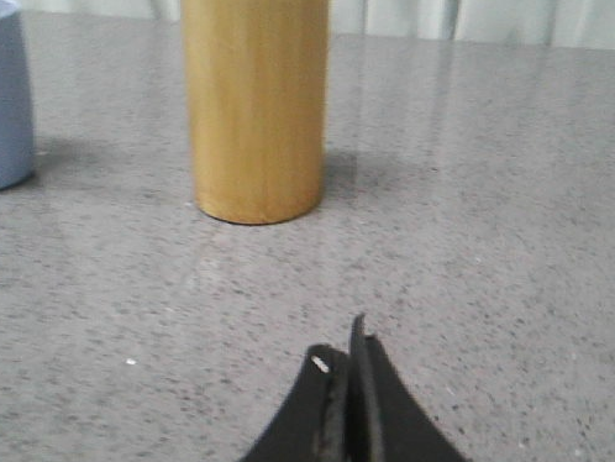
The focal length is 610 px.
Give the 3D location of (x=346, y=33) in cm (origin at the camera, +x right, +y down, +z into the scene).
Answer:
(4.8, -24.1, 74.2)

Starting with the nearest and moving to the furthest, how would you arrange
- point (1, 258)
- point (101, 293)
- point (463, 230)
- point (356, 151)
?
point (101, 293), point (1, 258), point (463, 230), point (356, 151)

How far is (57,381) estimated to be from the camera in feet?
0.830

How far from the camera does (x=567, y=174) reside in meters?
0.419

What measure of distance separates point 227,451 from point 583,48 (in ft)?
2.160

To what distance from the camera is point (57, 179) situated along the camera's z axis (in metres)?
0.406

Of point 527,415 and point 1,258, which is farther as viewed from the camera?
point 1,258

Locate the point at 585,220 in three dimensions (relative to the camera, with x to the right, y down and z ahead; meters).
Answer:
(0.169, -0.006, 0.364)

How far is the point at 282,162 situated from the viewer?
340 millimetres

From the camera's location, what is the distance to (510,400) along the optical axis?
0.242 meters

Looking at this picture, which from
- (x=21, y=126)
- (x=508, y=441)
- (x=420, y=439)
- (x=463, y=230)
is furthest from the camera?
(x=21, y=126)

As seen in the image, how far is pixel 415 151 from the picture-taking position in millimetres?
450

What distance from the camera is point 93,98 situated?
0.538 metres

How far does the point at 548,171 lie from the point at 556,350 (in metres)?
0.192

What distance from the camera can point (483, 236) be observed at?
0.348m

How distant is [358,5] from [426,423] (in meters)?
0.704

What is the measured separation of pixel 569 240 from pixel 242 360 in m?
0.202

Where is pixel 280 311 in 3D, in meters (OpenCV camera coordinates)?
(-0.012, 0.038, 0.289)

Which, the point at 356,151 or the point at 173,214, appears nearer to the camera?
the point at 173,214

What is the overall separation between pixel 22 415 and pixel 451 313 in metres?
0.186

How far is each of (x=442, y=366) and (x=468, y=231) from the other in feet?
0.380

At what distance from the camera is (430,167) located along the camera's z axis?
42.7 centimetres
